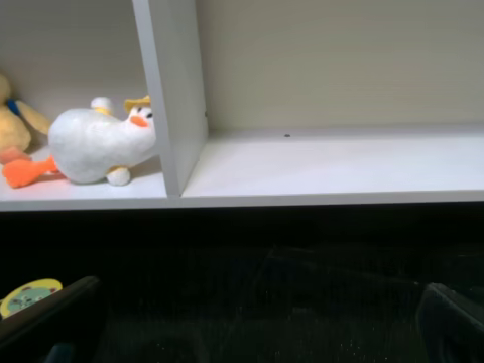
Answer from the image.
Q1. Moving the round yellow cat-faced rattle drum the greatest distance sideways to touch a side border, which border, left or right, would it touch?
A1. right

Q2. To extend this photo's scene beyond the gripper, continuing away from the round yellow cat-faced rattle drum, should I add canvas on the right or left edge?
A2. right

